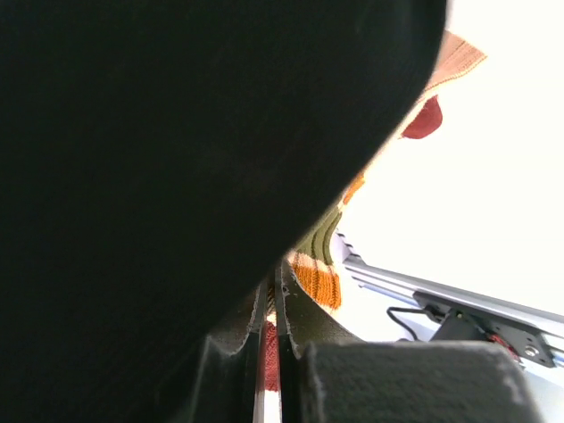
Tell which is farther away: the point at x=499, y=33 or the point at x=359, y=198. Answer: The point at x=359, y=198
Estimate depth: the point at x=523, y=135. Answer: 9.9 in
Depth ordering question: the point at x=548, y=150 in front of the point at x=494, y=230 relative to the camera? True or false? Answer: True
So which is further, the point at x=543, y=53 or the point at x=513, y=225? Answer: The point at x=513, y=225
Give an estimate of the distance between the point at x=499, y=33 and the point at x=494, y=230. Answer: 7.8 in
Between the point at x=513, y=225 and the point at x=523, y=135, what's the distance? Answer: 4.1 in
